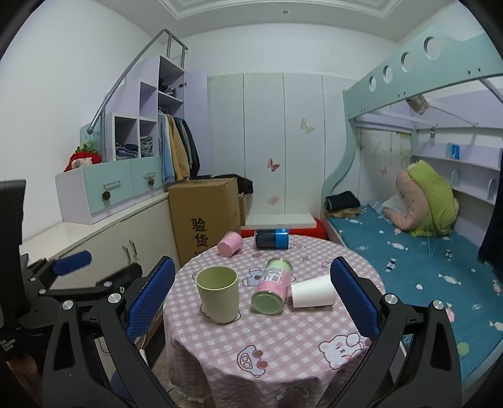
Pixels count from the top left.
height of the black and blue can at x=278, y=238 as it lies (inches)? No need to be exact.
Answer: It stands 3 inches high.
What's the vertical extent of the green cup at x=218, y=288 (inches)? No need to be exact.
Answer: It's 4 inches tall.
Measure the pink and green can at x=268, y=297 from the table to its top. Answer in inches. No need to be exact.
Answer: It stands 3 inches high.
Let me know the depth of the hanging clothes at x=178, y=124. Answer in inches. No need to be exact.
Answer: I'd estimate 61 inches.
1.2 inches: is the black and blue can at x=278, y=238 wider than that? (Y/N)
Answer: Y.
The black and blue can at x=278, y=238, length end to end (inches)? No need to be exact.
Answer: I make the black and blue can at x=278, y=238 about 4 inches.
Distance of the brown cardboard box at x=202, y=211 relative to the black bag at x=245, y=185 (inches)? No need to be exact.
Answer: 23 inches
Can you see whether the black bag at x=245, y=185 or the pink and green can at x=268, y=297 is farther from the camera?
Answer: Farther: the black bag
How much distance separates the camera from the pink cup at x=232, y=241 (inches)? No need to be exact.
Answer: The depth is 24 inches.
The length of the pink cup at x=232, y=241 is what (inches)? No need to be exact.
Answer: It's 4 inches long.
